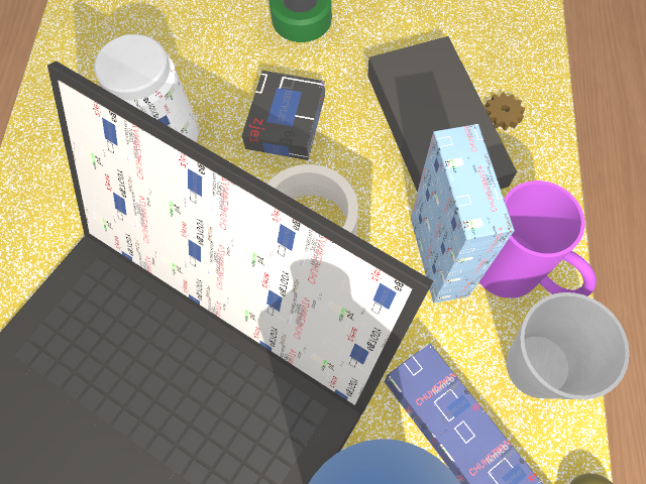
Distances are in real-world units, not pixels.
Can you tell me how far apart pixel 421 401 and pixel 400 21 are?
44.3 cm

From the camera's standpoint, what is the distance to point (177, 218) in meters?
0.473

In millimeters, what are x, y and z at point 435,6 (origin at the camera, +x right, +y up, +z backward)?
(134, 281, -699)

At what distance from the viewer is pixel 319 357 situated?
19.27 inches

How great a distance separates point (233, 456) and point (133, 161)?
0.257m

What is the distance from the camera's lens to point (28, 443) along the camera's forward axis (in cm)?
51.3

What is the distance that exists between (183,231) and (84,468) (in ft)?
0.716

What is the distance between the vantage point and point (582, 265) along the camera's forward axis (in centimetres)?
47.0

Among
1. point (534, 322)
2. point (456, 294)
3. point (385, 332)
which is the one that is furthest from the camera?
point (456, 294)

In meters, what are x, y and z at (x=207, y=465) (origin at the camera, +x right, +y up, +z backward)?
(-0.097, -0.188, -0.502)

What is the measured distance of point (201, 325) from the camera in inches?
21.56

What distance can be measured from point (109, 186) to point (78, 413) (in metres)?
0.200

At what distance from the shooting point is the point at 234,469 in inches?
19.64

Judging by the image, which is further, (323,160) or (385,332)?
(323,160)

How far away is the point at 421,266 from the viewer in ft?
1.888

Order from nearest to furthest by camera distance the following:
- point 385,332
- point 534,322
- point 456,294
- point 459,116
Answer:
1. point 385,332
2. point 534,322
3. point 456,294
4. point 459,116

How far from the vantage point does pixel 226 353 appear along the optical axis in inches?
21.10

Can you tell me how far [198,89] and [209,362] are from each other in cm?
30.8

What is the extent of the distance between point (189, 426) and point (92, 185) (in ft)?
0.731

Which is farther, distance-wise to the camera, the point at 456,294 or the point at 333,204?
the point at 333,204

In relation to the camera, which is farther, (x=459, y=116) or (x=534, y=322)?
(x=459, y=116)

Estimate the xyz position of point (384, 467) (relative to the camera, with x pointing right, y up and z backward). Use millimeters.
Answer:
(28, -102, -266)

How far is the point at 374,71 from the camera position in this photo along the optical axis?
626 mm
